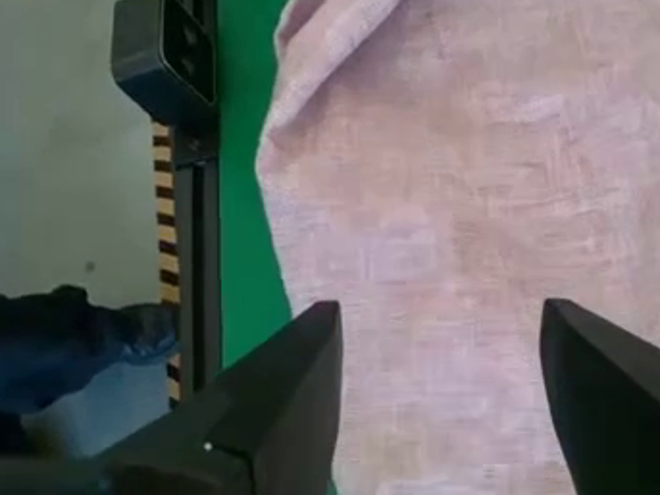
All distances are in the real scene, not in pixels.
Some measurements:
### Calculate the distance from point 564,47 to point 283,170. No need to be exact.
14 cm

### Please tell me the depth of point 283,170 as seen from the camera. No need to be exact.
27 cm

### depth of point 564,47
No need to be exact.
27 cm

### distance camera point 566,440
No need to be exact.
9 cm

